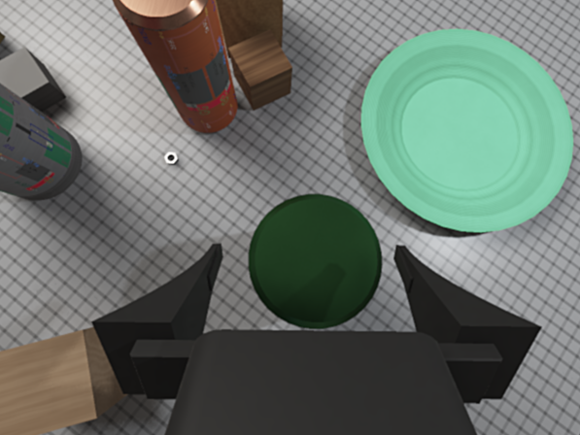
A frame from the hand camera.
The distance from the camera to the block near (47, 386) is 20 centimetres.
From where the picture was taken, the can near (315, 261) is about 18 centimetres away.
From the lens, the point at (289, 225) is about 18 centimetres away.
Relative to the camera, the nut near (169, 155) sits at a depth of 30 centimetres.
